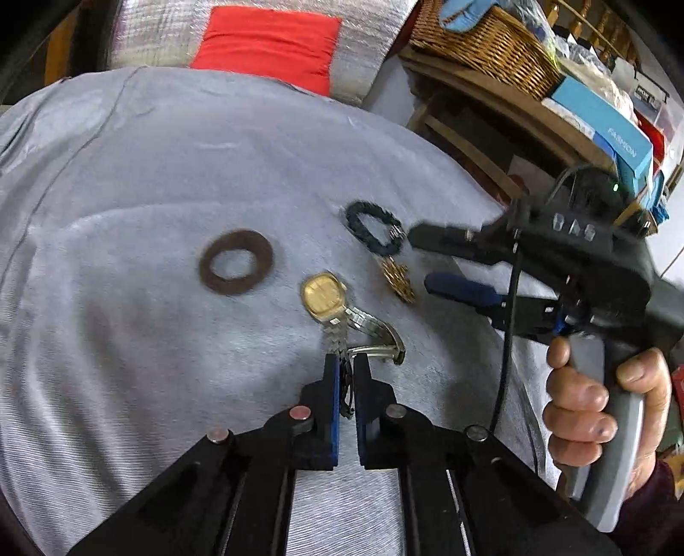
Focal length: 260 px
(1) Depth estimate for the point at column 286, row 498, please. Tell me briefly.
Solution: Depth: 4.6 centimetres.
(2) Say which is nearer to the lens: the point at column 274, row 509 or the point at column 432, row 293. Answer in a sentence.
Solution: The point at column 274, row 509 is closer to the camera.
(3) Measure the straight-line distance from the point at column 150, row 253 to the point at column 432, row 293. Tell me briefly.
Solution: ~20.2 centimetres
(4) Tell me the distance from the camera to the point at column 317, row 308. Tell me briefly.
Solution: About 14.9 centimetres from the camera.
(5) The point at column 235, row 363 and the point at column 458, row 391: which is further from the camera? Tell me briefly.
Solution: The point at column 458, row 391, I'd say.
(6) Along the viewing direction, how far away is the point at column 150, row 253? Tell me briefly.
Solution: I'd say 13.6 centimetres.
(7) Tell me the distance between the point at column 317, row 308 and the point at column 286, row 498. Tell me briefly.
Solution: ~11.0 centimetres
